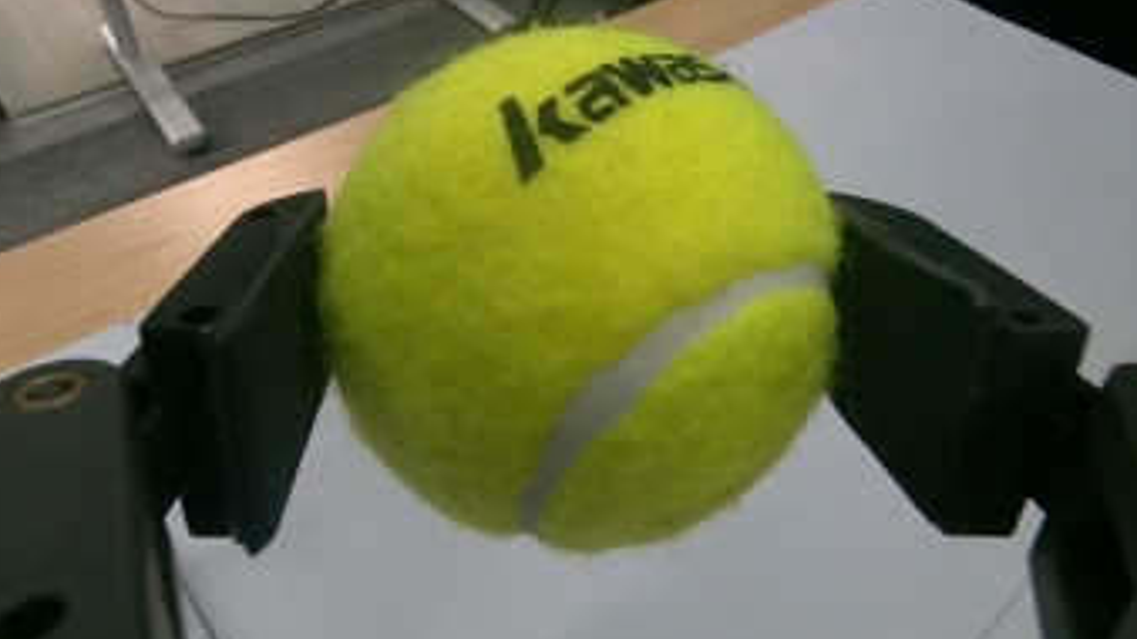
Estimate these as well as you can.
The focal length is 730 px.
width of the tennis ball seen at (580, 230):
2.1 in
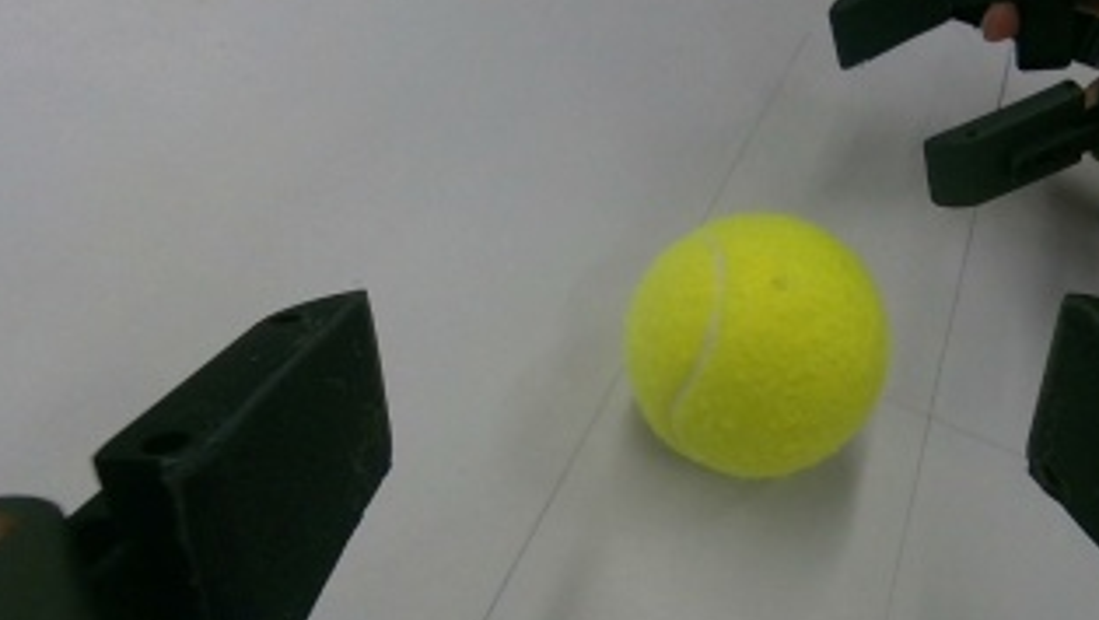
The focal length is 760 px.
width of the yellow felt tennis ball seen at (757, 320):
2.4 in
